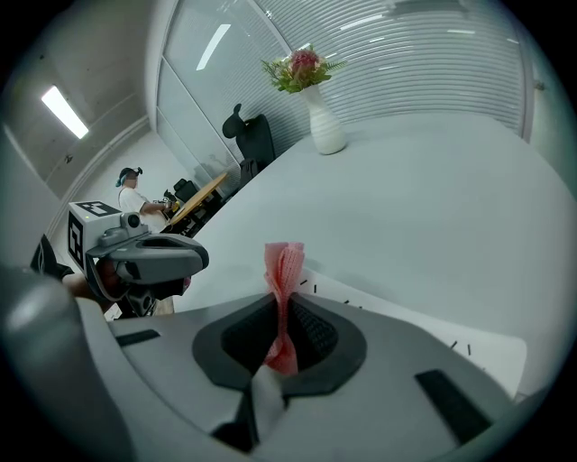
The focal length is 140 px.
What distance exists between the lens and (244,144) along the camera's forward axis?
1.05 meters

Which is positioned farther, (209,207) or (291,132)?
(209,207)

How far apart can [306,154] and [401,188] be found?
1.403 feet

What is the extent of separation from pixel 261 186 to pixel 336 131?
0.31 metres

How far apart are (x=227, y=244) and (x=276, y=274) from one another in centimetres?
26.4

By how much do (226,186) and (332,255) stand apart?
253.2 centimetres

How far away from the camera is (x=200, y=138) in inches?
62.65

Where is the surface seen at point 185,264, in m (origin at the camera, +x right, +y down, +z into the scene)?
(-0.099, 0.036, 0.115)

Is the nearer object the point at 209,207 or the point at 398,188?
the point at 398,188

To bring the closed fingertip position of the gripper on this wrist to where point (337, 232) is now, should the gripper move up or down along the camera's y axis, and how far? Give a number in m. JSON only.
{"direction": "up", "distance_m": 0.047}

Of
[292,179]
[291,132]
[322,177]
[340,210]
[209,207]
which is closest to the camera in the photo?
[340,210]

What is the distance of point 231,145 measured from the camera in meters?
1.43

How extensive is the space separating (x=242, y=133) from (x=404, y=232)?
1.25 metres

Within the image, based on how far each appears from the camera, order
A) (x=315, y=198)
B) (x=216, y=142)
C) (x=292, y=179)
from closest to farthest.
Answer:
(x=315, y=198), (x=292, y=179), (x=216, y=142)

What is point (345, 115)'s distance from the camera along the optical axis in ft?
1.98

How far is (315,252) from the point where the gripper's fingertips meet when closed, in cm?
9.8

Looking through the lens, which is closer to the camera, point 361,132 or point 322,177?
point 322,177

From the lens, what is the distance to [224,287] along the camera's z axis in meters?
0.23

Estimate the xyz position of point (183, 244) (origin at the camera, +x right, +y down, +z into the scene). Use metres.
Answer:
(-0.116, 0.018, 0.133)

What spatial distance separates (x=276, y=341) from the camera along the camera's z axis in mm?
95

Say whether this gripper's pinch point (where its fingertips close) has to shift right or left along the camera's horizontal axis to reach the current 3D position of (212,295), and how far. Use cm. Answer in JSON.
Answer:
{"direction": "left", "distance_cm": 13.4}

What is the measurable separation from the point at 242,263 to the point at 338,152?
42.1 cm

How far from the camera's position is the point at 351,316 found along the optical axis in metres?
0.06

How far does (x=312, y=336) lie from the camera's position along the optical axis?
7.0cm

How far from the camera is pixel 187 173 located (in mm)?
3113

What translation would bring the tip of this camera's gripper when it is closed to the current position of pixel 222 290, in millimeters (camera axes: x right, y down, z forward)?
(-109, 61, 118)

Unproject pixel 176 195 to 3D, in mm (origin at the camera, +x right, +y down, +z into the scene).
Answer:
(-2891, -868, 2984)
